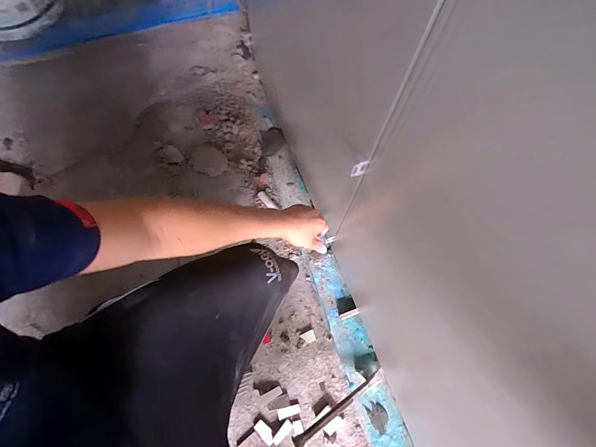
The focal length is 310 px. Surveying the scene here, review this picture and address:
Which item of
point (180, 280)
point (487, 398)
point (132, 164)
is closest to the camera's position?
point (180, 280)

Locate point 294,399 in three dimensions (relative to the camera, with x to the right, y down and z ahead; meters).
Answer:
(-0.009, 0.398, 0.705)

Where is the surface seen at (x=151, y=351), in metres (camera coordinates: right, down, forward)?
(-0.208, 0.181, 0.441)

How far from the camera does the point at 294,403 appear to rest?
27.63 inches

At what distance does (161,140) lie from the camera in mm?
910

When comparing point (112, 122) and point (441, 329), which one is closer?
point (441, 329)

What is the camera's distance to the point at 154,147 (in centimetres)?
89.7

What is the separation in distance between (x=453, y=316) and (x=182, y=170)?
0.777m

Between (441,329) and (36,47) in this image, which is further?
(36,47)

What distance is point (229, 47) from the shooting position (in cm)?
97.9

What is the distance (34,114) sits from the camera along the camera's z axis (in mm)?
888

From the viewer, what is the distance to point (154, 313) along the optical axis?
0.464 meters

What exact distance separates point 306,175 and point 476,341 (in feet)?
1.810

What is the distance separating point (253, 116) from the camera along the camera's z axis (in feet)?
3.035

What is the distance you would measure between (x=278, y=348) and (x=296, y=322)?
0.238 feet

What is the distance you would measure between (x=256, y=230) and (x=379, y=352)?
0.425 meters

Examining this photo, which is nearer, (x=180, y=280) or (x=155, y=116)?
(x=180, y=280)

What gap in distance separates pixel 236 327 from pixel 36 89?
95.1cm

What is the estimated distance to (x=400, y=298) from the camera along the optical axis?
718mm

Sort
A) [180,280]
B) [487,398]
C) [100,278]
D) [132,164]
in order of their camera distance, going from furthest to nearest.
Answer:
[132,164] → [100,278] → [487,398] → [180,280]

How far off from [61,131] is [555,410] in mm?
1335

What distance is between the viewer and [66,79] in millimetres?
918

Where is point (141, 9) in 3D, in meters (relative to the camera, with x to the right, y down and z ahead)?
(-0.489, -0.670, 0.975)
